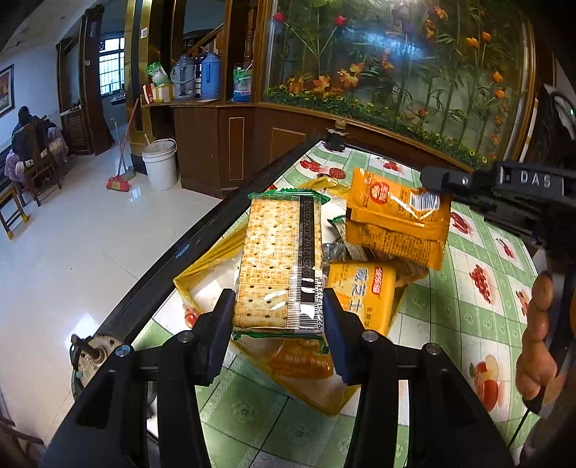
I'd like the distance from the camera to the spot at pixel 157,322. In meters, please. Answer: Estimated at 0.193m.
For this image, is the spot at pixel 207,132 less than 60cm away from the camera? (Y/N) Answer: N
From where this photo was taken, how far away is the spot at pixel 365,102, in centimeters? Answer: It's about 109.4cm away.
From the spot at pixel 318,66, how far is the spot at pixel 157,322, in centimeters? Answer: Best guess: 143.7cm.
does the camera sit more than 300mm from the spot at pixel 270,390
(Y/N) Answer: N
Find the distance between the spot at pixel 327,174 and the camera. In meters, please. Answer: Roughly 0.475m from the viewpoint.
